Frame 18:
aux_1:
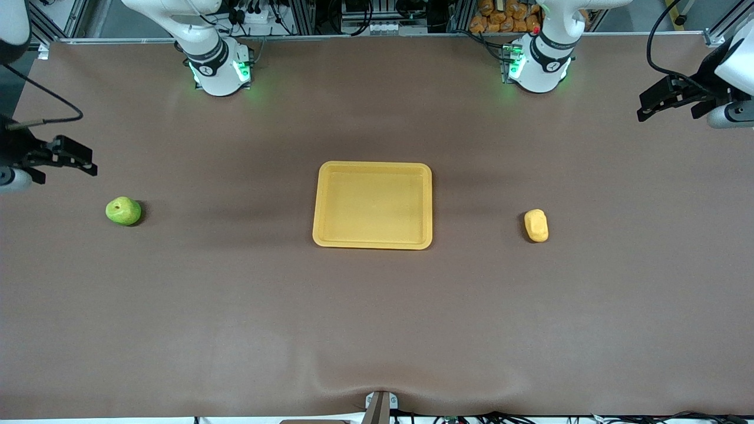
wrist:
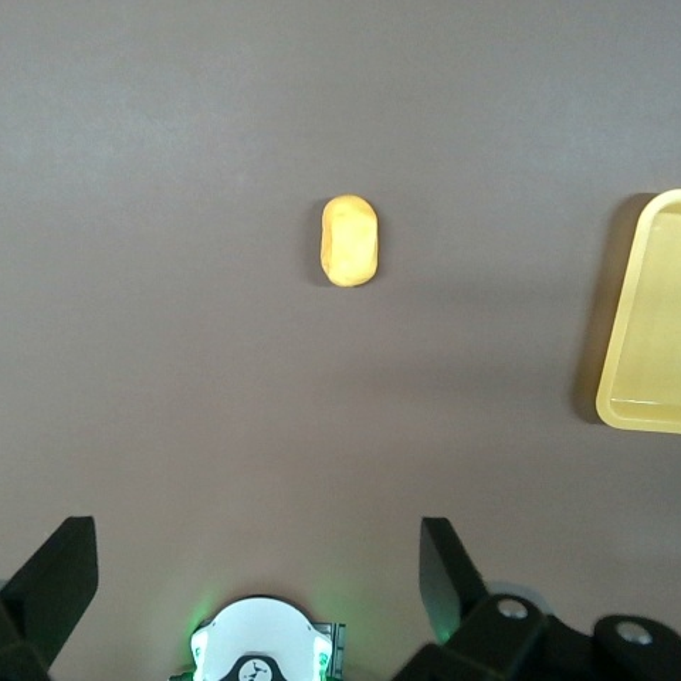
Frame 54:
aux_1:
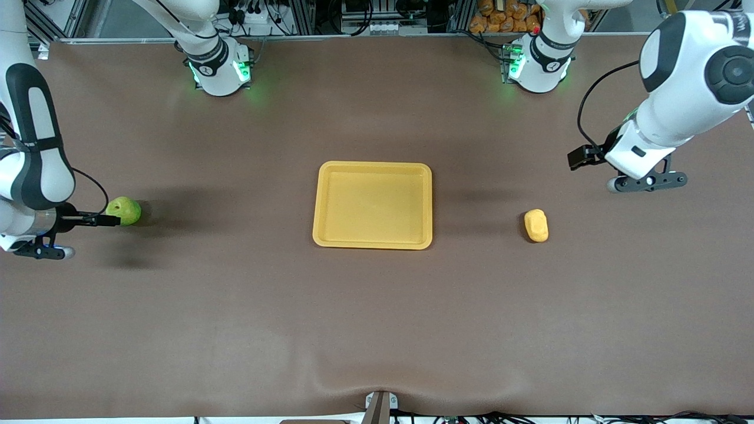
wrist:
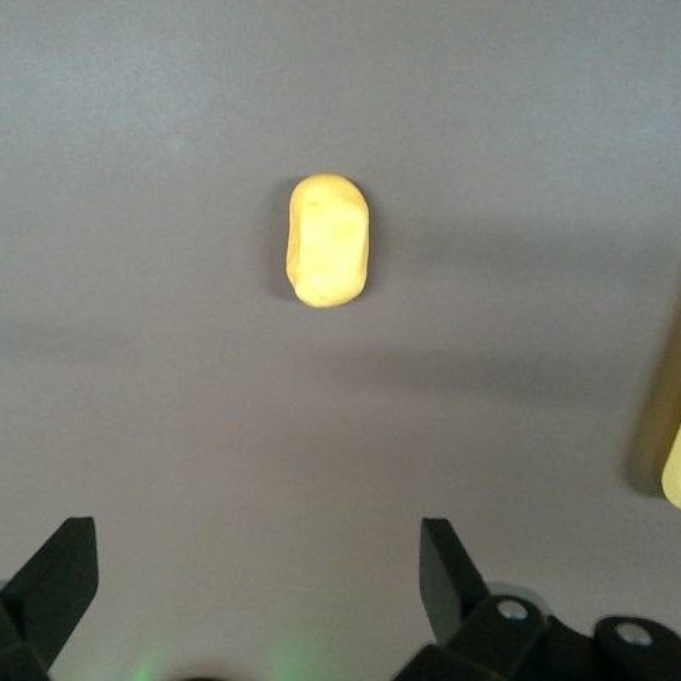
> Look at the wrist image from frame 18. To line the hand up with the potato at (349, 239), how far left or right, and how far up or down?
6.5 cm right and 13.5 cm up
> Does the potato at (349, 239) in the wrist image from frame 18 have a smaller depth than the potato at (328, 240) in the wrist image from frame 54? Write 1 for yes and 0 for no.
0
